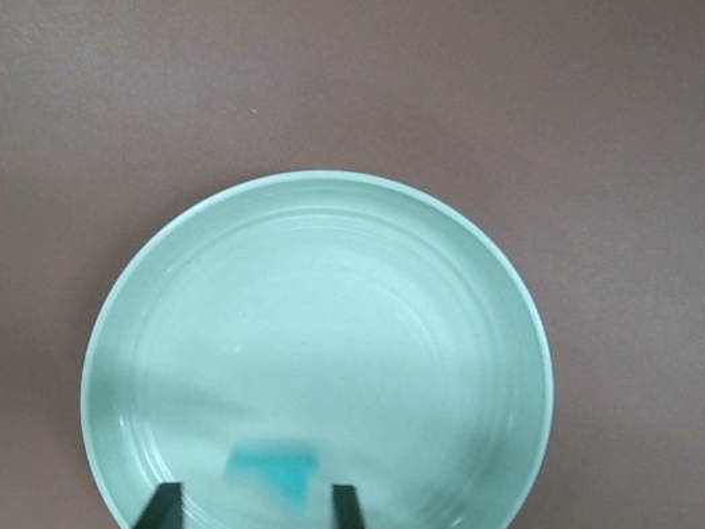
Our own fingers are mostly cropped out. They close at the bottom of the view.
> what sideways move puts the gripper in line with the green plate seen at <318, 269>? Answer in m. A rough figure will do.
Right 0.02 m.
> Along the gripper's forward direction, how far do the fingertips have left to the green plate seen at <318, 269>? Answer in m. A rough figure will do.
0.07 m.
